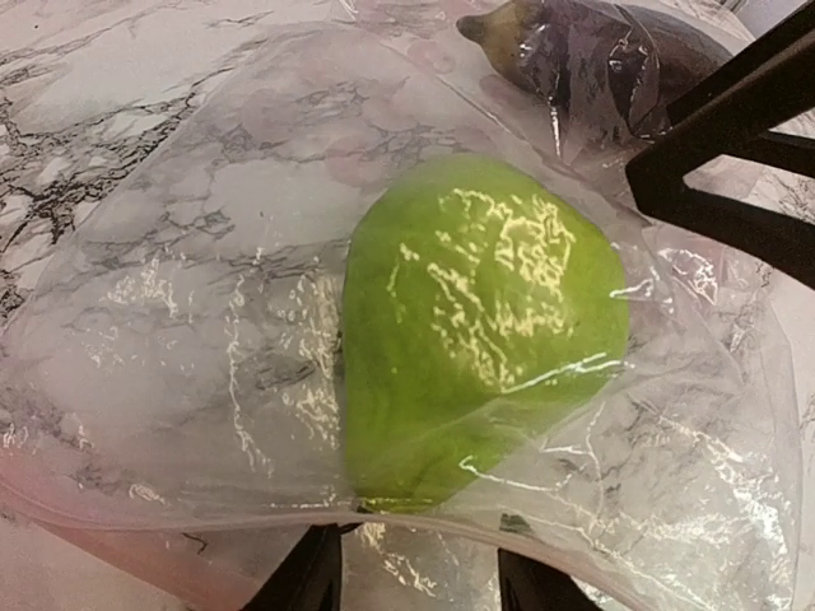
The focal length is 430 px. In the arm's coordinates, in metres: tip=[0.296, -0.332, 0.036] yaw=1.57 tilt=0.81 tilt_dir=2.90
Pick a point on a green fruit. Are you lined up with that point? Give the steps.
Green fruit: at (478, 318)
Spot straight below the gripper: (399, 525)
Gap right in the image ≈ 0.007 m
Gap up in the image ≈ 0.047 m
Image right, in the arm's axes = (cos(yaw), sin(yaw)) = (cos(1.57), sin(1.57)) = (0.001, 1.000)
Image up, in the arm's axes = (-sin(yaw), cos(yaw)) = (-1.000, 0.001)
Move = gap right · image right + gap up · image up = 0.007 · (0.001, 1.000) + 0.047 · (-1.000, 0.001) = (-0.047, 0.007) m
New position = tip + move = (0.296, -0.332) + (-0.047, 0.007) = (0.249, -0.325) m
Distance to move = √((-0.047)² + 0.007²) = 0.048 m
Lined up (within 0.02 m)? 0.048 ≥ 0.02, so no
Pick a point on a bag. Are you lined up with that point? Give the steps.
Bag: at (180, 318)
Spot straight below the gripper: (399, 525)
Gap right in the image ≈ -0.072 m
Gap up in the image ≈ 0.061 m
Image right, in the arm's axes = (cos(yaw), sin(yaw)) = (cos(1.57), sin(1.57)) = (0.001, 1.000)
Image up, in the arm's axes = (-sin(yaw), cos(yaw)) = (-1.000, 0.001)
Move = gap right · image right + gap up · image up = -0.072 · (0.001, 1.000) + 0.061 · (-1.000, 0.001) = (-0.061, -0.072) m
New position = tip + move = (0.296, -0.332) + (-0.061, -0.072) = (0.235, -0.404) m
Distance to move = √((-0.061)² + (-0.072)²) = 0.094 m
Lined up (within 0.02 m)? 0.094 ≥ 0.02, so no
